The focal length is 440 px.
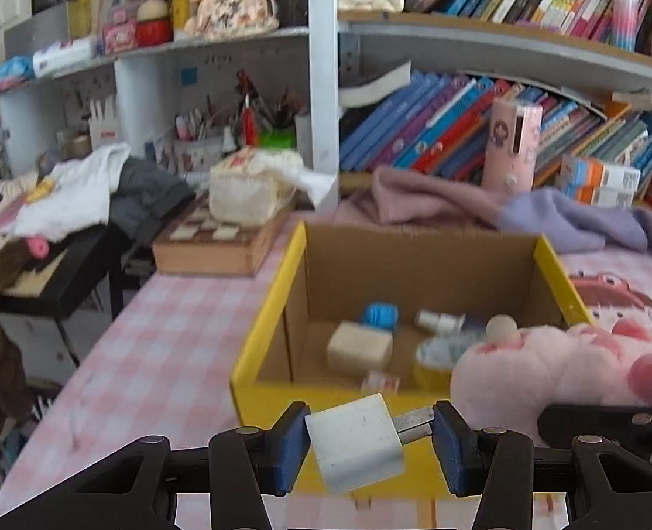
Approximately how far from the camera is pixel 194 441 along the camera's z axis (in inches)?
13.18

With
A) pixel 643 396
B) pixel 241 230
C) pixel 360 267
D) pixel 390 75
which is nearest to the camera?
pixel 643 396

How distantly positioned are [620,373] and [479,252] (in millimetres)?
285

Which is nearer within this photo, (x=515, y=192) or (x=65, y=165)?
(x=515, y=192)

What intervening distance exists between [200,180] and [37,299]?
40.2 centimetres

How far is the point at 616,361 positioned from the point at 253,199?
486mm

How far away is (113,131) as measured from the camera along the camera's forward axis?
32.16 inches

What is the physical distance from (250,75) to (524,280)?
2.505 ft

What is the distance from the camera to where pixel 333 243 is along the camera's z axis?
42.0cm

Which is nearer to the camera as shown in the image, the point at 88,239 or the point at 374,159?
the point at 88,239

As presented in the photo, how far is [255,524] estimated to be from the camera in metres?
0.062

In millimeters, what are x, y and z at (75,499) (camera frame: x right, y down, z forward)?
(-48, 41, 63)

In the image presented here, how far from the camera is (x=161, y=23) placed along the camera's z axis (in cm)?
66.7

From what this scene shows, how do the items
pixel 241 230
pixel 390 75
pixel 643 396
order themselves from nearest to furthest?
pixel 643 396, pixel 241 230, pixel 390 75

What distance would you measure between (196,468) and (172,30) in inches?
31.47

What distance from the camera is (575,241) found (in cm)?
57.8

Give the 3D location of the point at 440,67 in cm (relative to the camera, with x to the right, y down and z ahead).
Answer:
(22.2, -40.9, 80.8)

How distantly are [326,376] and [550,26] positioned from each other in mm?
649

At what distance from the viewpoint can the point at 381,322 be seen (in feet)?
1.330

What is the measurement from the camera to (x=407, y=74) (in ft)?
2.107

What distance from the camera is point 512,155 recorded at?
61.8 centimetres

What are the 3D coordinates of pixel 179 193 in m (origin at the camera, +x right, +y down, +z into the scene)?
(-0.255, -0.126, 0.722)

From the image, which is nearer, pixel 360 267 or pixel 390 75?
pixel 360 267
